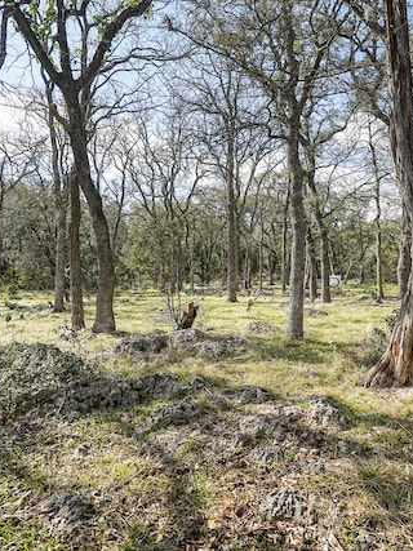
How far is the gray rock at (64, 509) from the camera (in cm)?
245.5
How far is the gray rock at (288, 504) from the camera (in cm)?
236.7
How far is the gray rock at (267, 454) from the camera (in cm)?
294.9
